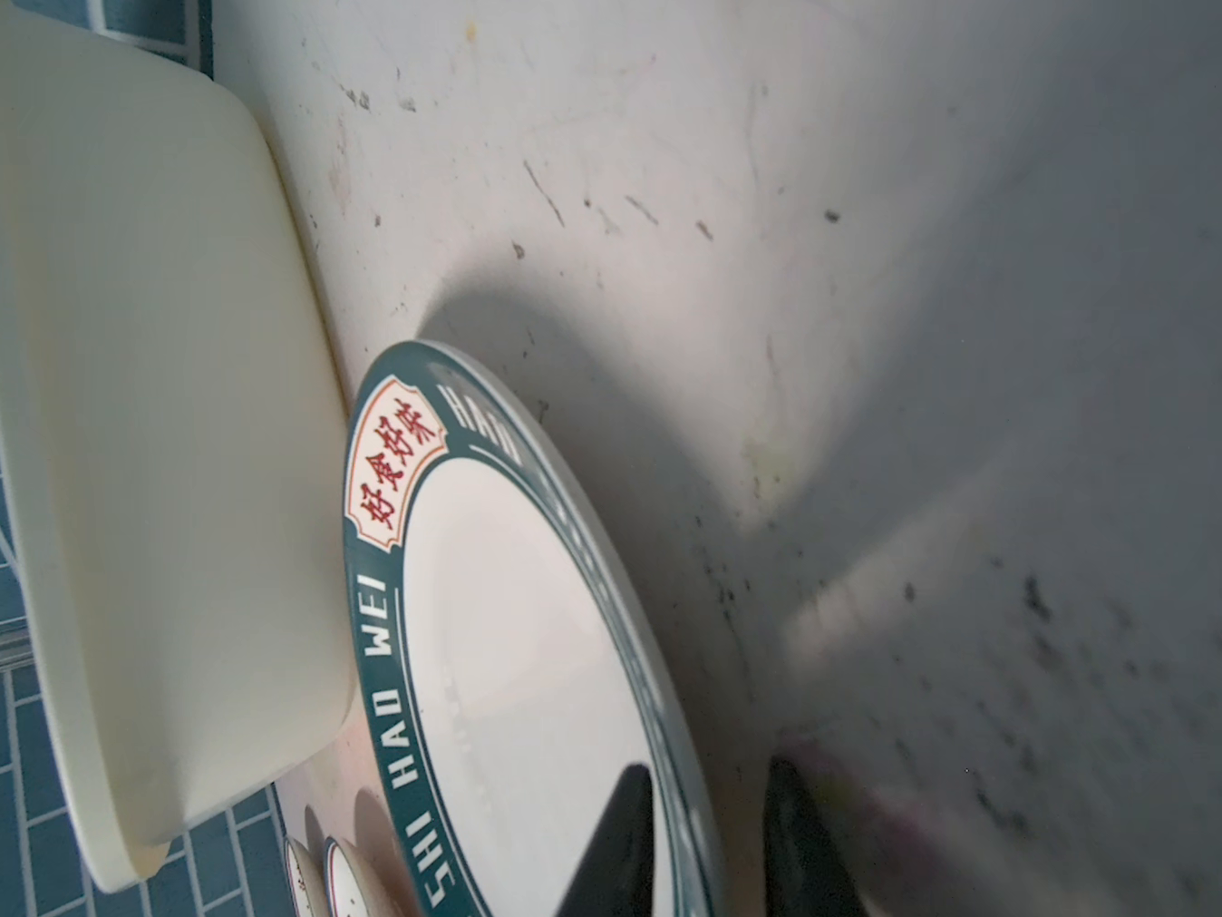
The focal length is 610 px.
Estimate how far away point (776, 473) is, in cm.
8.7
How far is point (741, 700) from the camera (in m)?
0.100
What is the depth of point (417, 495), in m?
0.176
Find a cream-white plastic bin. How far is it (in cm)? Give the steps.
Location: (150, 322)
Opposite edges: (104, 38), (234, 798)
Span in the image = √((234 − 104)² + (798 − 38)²) = 771 px
Actual span ≈ 27.1 cm
Distance from the camera = focal length × actual span / span in the image = 610 × 27.1 / 771 = 21.4 cm
